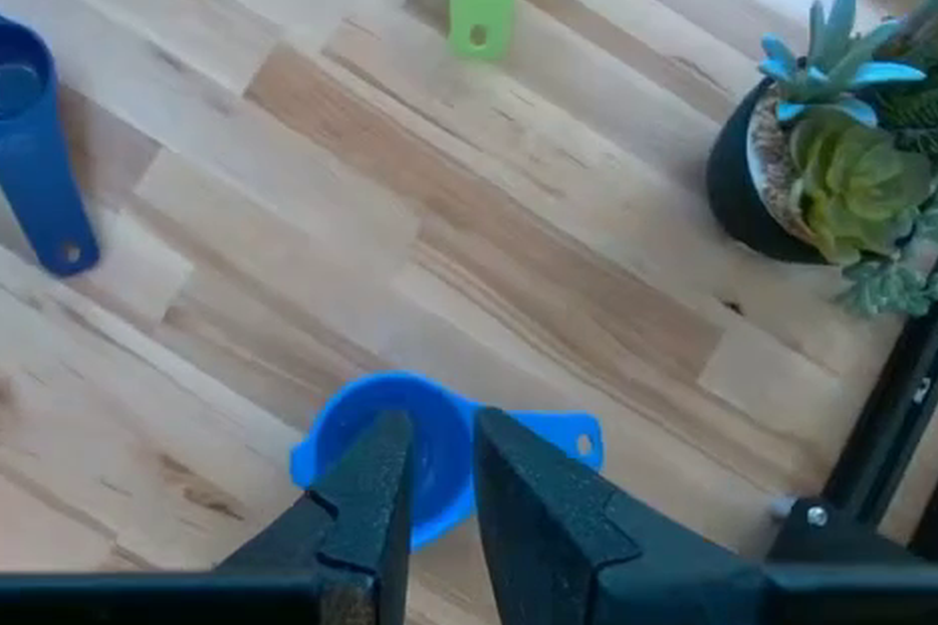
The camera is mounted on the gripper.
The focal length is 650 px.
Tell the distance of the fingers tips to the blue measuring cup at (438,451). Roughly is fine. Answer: ~20cm
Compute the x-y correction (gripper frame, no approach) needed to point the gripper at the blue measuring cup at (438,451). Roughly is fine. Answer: right 1cm, then down 11cm
